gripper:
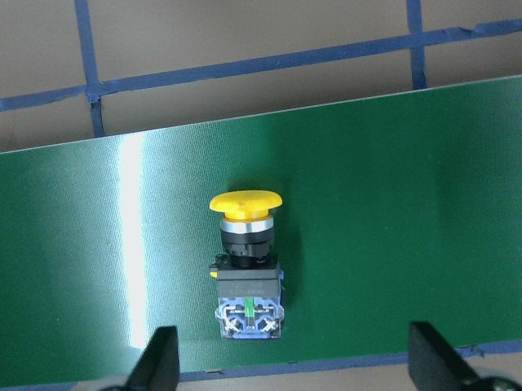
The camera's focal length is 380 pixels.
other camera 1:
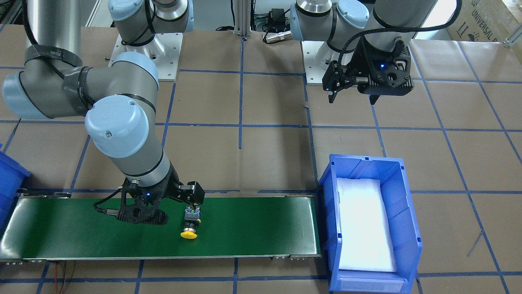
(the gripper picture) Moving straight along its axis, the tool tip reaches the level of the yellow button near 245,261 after 46 millimeters.
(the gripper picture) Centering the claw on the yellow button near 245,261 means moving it 21 millimeters left and 19 millimeters up.
